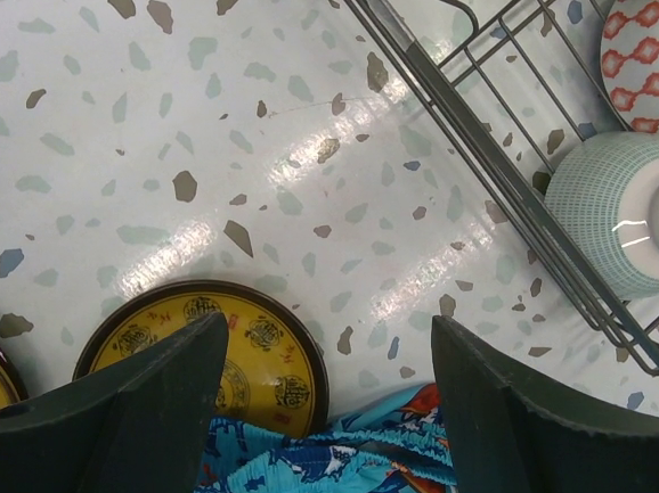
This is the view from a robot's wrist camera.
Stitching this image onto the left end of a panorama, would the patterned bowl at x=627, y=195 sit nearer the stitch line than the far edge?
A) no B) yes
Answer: B) yes
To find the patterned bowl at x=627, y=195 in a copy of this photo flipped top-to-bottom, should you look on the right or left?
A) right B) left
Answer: A) right
